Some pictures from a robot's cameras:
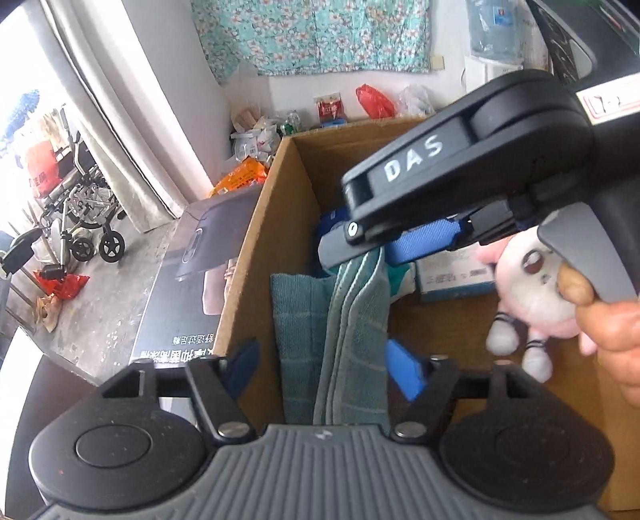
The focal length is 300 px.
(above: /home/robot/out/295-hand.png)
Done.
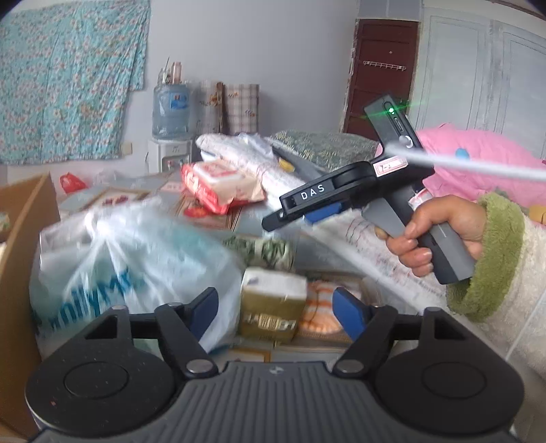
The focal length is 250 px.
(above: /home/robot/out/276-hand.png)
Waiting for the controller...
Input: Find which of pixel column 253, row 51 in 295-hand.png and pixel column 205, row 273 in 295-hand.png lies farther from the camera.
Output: pixel column 253, row 51 in 295-hand.png
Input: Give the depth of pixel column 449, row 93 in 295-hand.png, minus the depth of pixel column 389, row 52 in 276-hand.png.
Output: -0.61 m
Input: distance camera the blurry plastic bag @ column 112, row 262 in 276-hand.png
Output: approximately 0.17 m
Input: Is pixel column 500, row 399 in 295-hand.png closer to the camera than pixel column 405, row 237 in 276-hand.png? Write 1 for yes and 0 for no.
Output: 1
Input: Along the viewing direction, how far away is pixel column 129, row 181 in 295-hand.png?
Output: approximately 1.33 m
